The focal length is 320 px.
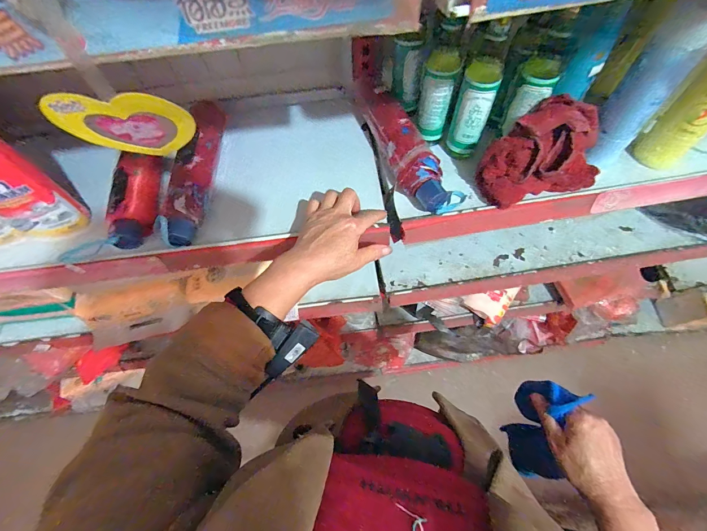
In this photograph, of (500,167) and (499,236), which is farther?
(499,236)

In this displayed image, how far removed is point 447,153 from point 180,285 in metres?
0.553

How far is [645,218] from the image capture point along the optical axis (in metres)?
0.761

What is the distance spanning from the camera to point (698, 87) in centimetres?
41.0

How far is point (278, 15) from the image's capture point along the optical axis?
20.0cm

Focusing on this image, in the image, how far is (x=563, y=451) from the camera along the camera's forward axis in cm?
37.6

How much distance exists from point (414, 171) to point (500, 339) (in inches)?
29.81

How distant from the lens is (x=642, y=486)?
133.3 cm

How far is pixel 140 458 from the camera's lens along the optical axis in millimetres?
259

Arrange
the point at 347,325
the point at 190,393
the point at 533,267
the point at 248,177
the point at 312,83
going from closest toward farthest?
1. the point at 190,393
2. the point at 248,177
3. the point at 312,83
4. the point at 533,267
5. the point at 347,325

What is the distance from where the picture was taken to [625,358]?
1295 millimetres

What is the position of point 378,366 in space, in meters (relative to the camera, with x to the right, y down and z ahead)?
(0.089, 0.365, 1.157)

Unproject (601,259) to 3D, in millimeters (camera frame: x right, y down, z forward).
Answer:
(566, -14, 729)

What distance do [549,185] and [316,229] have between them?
34.2cm

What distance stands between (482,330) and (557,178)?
661mm

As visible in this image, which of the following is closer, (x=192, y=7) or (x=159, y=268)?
(x=192, y=7)

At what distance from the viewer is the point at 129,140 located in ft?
0.832

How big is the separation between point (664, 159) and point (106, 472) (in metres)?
0.756

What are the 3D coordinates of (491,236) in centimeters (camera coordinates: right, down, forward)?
(33.9, -7.0, 78.9)

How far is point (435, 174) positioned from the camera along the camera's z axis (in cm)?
45.5

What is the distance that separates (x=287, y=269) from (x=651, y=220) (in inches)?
34.79

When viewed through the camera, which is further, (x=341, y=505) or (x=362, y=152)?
(x=362, y=152)

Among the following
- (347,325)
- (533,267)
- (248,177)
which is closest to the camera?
(248,177)
